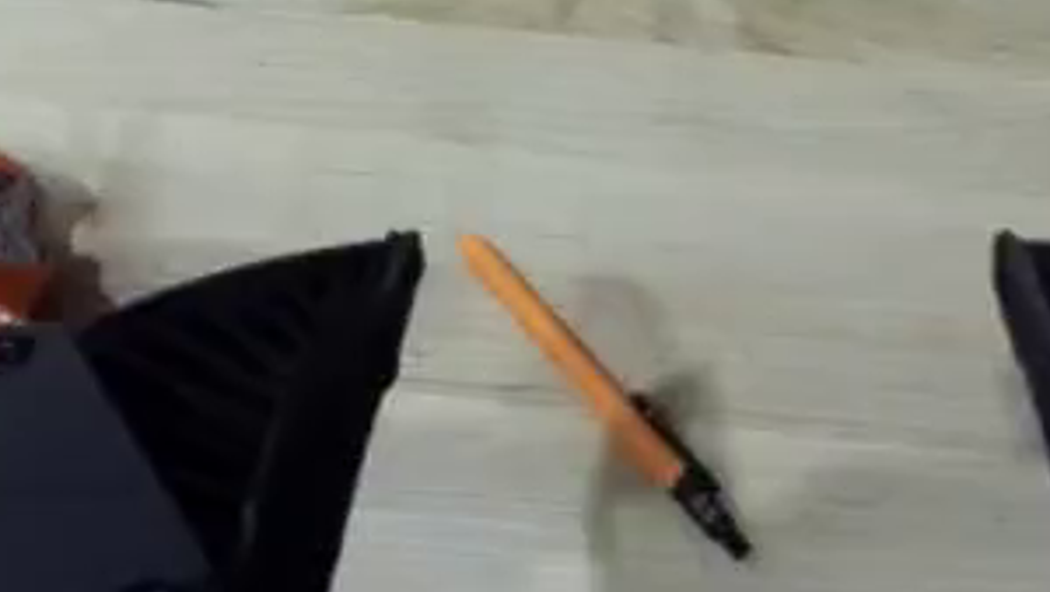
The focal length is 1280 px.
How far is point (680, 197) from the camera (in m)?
0.463
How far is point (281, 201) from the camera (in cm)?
46.5
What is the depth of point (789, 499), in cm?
43.2
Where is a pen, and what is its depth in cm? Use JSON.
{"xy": [652, 446], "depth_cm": 42.9}
